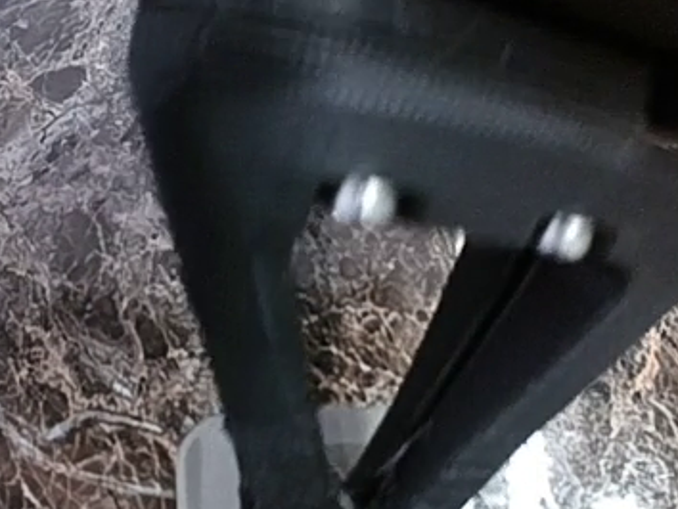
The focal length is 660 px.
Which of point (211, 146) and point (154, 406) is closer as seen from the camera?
point (211, 146)

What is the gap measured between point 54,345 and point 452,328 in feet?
0.313

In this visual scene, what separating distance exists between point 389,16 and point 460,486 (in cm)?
6.0

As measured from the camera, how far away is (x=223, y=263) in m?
0.055

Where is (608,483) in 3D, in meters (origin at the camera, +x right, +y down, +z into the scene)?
(0.062, 0.052, 0.137)

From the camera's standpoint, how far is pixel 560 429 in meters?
0.143

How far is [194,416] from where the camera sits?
0.444 ft

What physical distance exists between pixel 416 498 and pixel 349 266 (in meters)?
0.083

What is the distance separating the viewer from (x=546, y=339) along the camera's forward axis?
0.241 feet

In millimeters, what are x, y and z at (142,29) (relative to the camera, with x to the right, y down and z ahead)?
(-14, -17, 46)

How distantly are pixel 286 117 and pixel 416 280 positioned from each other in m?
0.114

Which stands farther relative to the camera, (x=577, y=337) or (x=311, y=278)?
(x=311, y=278)

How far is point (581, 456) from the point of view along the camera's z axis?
0.140m

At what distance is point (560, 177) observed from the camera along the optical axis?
0.055 meters

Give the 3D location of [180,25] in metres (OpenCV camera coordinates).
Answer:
(-0.011, -0.017, 0.045)

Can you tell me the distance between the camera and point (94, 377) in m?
0.137

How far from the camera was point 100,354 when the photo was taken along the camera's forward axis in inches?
5.51

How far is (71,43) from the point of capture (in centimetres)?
19.2

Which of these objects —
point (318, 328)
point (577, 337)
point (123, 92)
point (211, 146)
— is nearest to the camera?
point (211, 146)

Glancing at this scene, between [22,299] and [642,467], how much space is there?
0.154 meters

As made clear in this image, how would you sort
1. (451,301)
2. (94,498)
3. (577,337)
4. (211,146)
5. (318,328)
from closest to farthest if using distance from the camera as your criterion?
(211,146), (577,337), (451,301), (94,498), (318,328)

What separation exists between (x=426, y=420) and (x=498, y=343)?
0.60 inches
